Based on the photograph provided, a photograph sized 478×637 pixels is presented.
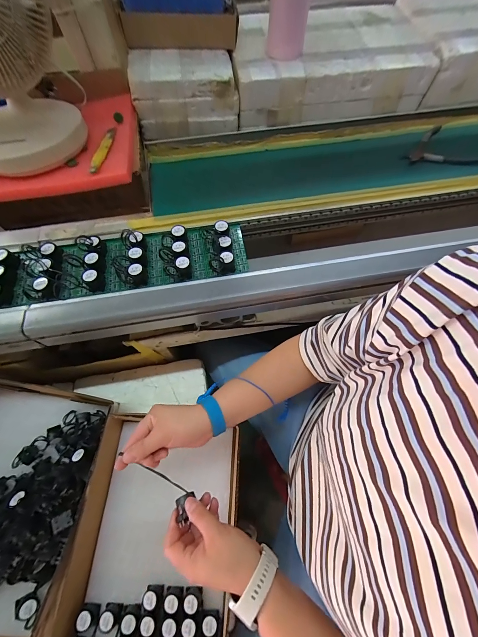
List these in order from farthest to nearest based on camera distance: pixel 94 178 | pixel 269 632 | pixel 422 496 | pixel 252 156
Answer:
pixel 252 156, pixel 94 178, pixel 269 632, pixel 422 496

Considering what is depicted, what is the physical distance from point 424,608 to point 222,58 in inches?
33.58

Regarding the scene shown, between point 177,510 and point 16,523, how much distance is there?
313 mm

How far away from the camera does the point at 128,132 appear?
491 millimetres

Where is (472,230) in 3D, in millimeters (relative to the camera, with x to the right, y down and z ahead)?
(512, -193, 572)

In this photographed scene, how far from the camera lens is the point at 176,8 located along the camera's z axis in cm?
54.6

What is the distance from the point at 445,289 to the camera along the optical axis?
208 mm

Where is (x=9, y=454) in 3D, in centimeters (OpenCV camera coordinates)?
(-41.7, 24.8, 47.5)

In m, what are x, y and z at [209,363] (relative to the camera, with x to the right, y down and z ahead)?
(-0.069, 0.105, 0.613)

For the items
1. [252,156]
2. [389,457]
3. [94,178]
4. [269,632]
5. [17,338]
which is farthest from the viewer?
[252,156]

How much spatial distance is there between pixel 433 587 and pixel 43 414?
606 millimetres

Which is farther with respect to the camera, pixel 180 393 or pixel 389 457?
pixel 180 393

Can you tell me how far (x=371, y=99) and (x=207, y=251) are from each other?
561 millimetres

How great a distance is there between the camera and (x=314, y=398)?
449 mm

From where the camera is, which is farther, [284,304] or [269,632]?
[284,304]

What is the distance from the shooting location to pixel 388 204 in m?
0.47

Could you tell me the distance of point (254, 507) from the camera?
2.871 ft

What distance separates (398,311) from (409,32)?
0.78 m

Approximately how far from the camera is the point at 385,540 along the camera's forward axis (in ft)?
0.66

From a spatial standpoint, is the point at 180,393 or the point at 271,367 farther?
the point at 180,393

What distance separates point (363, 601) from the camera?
0.21m

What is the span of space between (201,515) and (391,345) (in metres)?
0.28

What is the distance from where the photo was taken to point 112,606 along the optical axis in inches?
15.79
